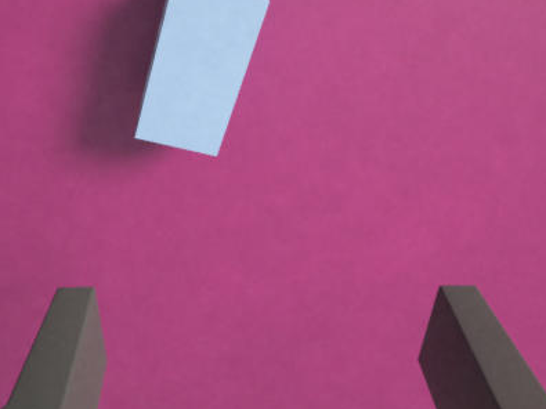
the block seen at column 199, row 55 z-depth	177 millimetres
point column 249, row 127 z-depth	227 millimetres
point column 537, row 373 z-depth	353 millimetres
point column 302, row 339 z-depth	310 millimetres
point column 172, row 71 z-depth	179 millimetres
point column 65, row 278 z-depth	263 millimetres
